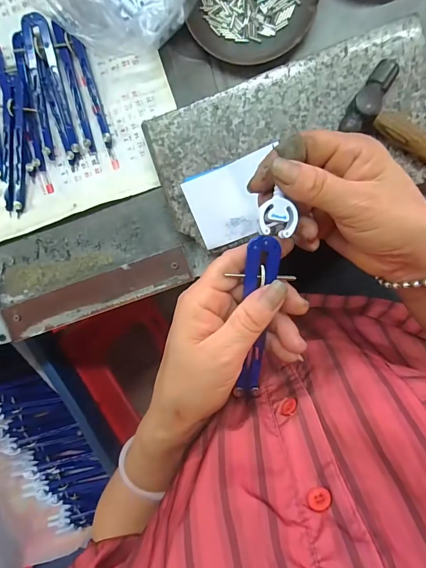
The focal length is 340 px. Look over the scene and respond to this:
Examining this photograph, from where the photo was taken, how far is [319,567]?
0.514 feet

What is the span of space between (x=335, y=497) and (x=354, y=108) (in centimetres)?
27.2

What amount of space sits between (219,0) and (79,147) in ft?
0.59

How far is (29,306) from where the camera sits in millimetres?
361

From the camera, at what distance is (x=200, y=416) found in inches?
8.66

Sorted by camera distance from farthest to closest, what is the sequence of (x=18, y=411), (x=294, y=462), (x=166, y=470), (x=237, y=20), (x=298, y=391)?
(x=18, y=411)
(x=237, y=20)
(x=166, y=470)
(x=298, y=391)
(x=294, y=462)

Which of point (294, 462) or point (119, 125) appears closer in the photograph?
point (294, 462)

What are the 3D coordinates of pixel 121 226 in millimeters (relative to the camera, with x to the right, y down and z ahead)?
(-92, -57, 340)

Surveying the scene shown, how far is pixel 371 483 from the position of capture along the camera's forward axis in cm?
18.4

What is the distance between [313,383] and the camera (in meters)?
0.24

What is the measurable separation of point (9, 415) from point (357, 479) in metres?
0.55

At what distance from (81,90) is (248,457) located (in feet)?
1.12

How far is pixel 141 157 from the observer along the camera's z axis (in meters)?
0.33

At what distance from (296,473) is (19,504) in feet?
2.15

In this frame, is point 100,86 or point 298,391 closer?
point 298,391

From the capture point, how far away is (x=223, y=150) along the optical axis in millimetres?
297

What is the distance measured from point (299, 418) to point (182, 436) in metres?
0.08

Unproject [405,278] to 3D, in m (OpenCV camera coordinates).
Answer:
(0.132, -0.004, 0.230)

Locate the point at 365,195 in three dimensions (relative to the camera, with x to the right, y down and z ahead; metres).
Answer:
(0.089, -0.052, 0.195)

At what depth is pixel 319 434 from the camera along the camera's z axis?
209 millimetres

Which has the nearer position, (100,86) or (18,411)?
(100,86)

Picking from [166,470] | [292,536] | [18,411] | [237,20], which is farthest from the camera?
[18,411]

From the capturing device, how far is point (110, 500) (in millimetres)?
300
